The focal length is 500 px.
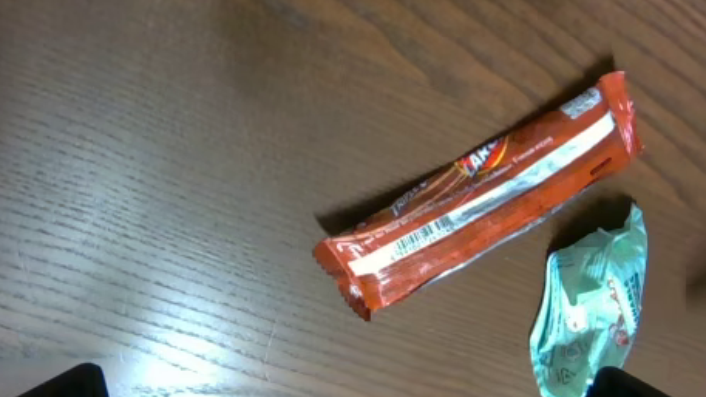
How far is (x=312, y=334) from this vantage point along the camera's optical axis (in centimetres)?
26.9

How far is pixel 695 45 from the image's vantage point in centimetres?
27.3

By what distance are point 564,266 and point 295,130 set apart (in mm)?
164

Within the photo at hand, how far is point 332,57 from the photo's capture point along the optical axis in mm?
231

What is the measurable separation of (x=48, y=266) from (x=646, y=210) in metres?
0.323

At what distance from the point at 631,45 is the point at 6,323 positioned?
33.9cm

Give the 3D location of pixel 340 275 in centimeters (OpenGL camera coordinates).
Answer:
(-0.6, -3.7, -24.2)

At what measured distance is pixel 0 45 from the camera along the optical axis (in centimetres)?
19.9

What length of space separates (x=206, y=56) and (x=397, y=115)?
9.2cm

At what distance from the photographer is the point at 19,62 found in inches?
7.97

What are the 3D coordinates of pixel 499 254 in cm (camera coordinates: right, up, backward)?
(8.2, -3.1, -28.2)

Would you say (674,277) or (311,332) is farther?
(674,277)

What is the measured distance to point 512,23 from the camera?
9.70 inches

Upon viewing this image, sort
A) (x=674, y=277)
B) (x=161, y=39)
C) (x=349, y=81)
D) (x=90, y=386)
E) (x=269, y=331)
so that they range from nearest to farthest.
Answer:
(x=90, y=386), (x=161, y=39), (x=349, y=81), (x=269, y=331), (x=674, y=277)

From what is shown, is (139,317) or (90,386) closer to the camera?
(90,386)

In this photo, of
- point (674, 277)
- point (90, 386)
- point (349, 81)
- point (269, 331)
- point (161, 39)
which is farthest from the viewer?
point (674, 277)

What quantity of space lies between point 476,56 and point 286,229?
125 mm

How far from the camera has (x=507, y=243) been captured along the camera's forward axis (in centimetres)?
28.1

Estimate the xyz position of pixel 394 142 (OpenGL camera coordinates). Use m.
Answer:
(0.020, 0.027, -0.249)

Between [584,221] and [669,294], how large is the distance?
0.298 ft

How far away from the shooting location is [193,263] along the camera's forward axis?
0.243 meters

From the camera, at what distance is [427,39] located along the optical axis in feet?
0.784
